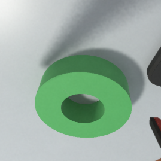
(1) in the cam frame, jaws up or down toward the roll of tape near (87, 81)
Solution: Up.
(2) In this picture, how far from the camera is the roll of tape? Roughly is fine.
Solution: 0.13m.
